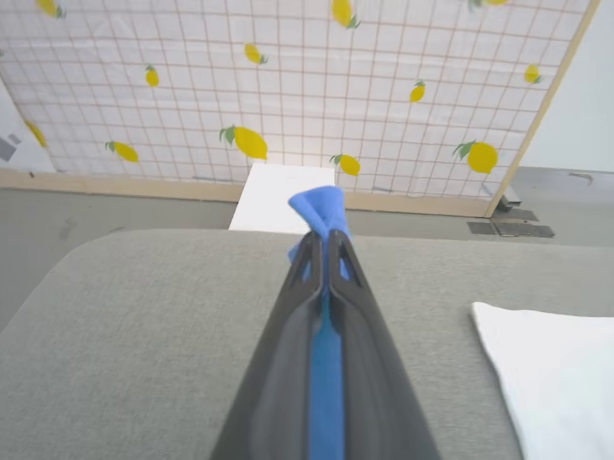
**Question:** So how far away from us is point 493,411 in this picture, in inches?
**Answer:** That's 8.4 inches.

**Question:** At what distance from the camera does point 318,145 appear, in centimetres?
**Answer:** Maybe 77.0 centimetres.

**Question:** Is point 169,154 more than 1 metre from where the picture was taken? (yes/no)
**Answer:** no

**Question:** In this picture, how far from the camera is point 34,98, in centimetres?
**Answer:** Looks like 72.0 centimetres.

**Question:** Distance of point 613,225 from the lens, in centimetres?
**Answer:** Somewhere near 89.1 centimetres.

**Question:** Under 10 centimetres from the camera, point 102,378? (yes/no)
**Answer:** no

